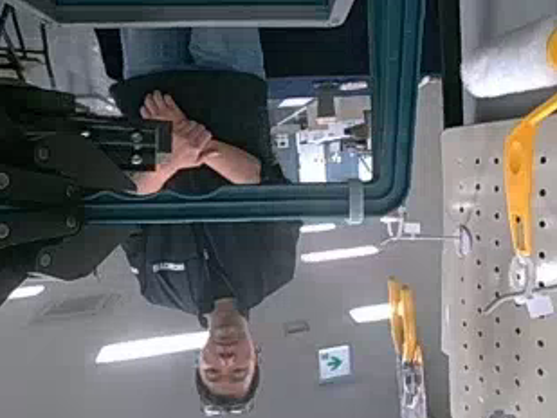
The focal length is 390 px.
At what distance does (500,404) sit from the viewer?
16.51 inches

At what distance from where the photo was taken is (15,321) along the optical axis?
400.6 centimetres

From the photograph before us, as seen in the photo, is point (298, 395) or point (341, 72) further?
point (298, 395)

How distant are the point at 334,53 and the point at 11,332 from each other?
408.2cm

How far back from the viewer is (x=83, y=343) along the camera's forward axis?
382.8 cm

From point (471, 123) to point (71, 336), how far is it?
4318 millimetres

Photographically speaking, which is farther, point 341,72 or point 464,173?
point 341,72

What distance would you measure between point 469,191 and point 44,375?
4089 millimetres

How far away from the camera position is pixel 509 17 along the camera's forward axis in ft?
1.32

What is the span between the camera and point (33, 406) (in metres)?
3.27

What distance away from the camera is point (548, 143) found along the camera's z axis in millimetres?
327

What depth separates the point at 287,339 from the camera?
3473 mm

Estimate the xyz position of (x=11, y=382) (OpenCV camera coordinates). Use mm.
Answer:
(-2290, 1501, 3434)

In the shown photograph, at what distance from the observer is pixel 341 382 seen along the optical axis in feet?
10.05

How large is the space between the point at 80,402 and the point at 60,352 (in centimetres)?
64.5

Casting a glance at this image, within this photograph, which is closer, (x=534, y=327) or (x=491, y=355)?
(x=534, y=327)

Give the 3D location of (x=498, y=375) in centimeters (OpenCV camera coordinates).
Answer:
(24.4, 18.6, 41.9)

